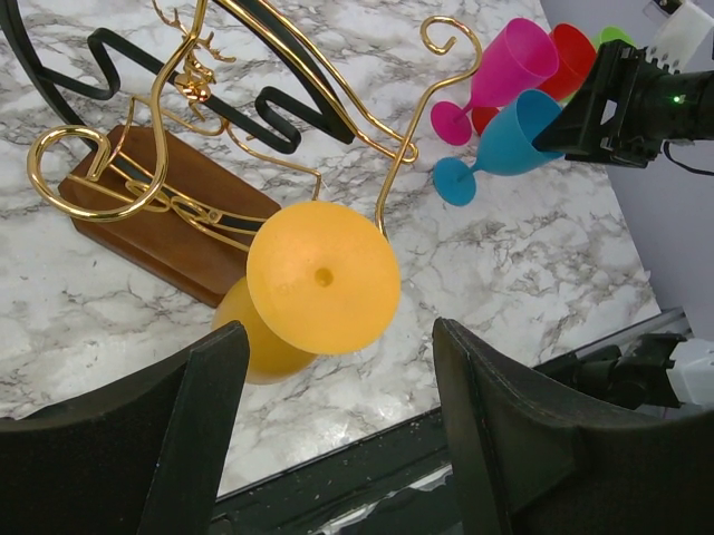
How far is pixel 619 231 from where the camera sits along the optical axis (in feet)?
2.528

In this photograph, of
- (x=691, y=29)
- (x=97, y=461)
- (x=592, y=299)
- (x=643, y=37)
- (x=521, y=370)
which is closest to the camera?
(x=97, y=461)

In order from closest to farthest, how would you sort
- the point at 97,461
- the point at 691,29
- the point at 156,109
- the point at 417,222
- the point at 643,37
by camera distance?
the point at 97,461 → the point at 156,109 → the point at 691,29 → the point at 417,222 → the point at 643,37

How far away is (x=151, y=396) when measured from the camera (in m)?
0.083

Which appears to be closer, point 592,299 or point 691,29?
point 691,29

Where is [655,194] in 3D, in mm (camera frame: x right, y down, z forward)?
(519, -139, 763)

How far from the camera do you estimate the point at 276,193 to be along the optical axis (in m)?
0.508

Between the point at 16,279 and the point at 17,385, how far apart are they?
9.2 cm

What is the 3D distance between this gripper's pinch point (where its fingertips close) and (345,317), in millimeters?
54

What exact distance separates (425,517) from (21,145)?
56.2cm

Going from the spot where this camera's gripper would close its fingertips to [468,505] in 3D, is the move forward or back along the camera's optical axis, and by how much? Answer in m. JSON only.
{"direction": "back", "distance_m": 0.042}

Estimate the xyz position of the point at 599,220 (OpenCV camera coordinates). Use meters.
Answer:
(0.414, -0.093, 0.754)

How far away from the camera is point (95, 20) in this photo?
18.45 inches

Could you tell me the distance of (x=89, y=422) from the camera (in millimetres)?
64

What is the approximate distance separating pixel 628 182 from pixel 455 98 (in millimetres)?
378

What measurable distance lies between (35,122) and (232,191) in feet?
0.635

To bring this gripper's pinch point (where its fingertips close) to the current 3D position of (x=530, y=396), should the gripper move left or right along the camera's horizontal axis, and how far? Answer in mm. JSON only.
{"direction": "right", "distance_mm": 39}

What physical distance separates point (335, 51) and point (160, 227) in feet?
1.152

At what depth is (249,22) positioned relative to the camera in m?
0.210

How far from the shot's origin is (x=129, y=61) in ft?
1.553

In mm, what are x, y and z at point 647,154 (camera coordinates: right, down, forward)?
(283, -118, 428)

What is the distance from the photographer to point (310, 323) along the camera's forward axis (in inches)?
7.72

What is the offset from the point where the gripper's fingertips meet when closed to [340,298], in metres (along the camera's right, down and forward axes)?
(-0.002, -0.007, 0.057)

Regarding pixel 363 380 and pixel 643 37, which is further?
pixel 643 37

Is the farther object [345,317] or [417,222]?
[417,222]

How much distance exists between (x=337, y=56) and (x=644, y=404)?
0.599m

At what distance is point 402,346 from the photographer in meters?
0.528
